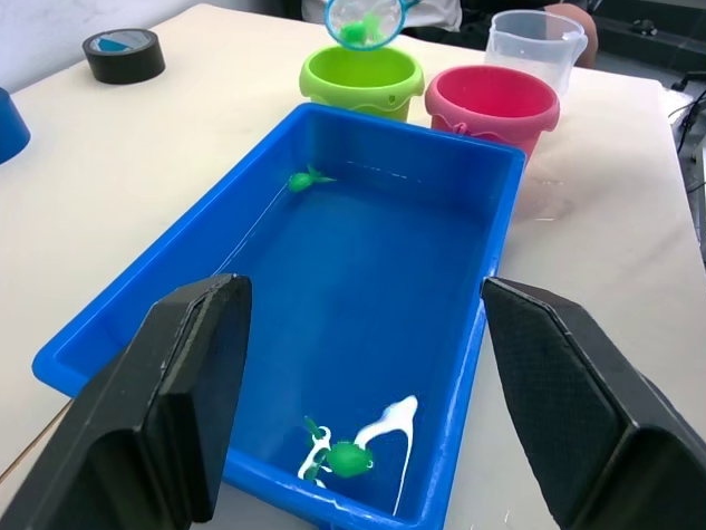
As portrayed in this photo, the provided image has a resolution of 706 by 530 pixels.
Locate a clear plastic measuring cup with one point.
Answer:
[535, 41]

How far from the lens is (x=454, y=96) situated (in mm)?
421

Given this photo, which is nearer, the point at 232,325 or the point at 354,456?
the point at 232,325

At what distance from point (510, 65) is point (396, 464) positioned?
0.45 m

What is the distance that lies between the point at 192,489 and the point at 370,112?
0.37m

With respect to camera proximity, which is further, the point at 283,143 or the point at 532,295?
the point at 283,143

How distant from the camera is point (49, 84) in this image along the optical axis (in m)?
0.62

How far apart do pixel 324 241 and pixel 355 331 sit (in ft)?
0.30

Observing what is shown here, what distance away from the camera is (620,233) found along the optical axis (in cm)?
39.0

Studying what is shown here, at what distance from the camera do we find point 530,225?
39.0 cm

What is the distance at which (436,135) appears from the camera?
0.35 meters

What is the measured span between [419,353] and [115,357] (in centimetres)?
23.2

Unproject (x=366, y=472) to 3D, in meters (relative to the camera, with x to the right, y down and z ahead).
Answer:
(0.006, 0.106, 0.222)

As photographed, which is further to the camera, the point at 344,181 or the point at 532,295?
the point at 344,181

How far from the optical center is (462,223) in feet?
1.23

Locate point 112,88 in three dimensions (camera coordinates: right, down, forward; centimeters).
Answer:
(-33.3, -24.3, 59.9)

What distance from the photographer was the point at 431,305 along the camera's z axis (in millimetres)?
306

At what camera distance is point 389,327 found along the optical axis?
291 millimetres
